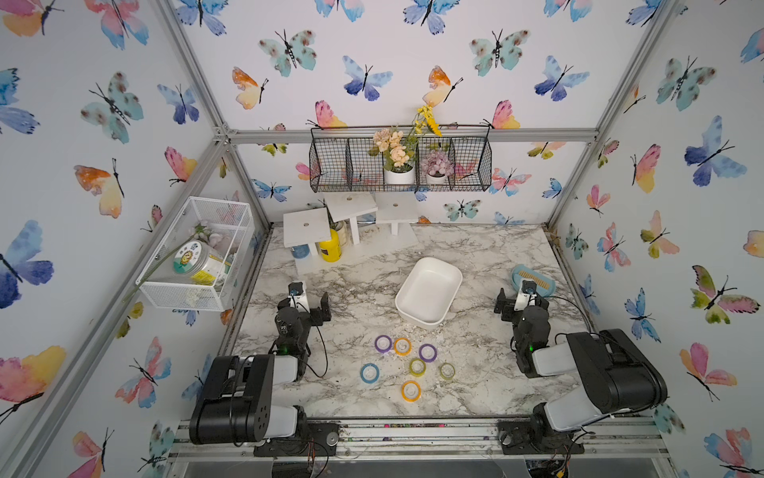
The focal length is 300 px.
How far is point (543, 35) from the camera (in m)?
0.77
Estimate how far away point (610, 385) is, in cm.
45.1
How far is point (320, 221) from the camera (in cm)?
102.7
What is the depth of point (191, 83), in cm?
81.2
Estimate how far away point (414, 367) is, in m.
0.87
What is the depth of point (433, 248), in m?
1.17
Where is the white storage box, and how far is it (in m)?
(428, 294), 1.022 m
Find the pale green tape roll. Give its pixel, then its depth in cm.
(447, 370), 86.4 cm
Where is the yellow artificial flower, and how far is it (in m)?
(428, 119), 0.829 m
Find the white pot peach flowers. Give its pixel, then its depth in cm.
(397, 149), 82.0 cm
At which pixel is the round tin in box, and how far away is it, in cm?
(193, 257), 64.2 cm
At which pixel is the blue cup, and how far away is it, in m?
(302, 251), 1.077 m
